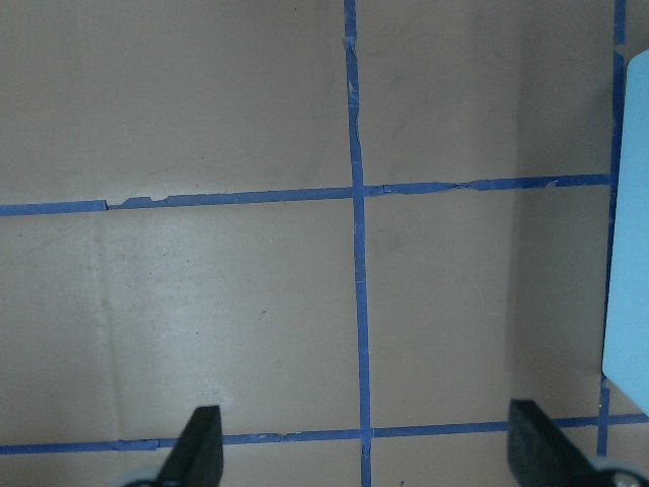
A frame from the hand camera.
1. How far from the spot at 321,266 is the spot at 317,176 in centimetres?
8
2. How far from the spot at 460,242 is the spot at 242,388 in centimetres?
25
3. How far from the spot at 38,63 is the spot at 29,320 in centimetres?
24
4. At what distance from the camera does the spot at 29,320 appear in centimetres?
45
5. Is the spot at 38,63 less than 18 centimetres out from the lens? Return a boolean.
false
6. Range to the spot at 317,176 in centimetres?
43
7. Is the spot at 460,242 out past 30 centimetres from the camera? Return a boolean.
true
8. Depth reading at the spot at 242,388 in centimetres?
46
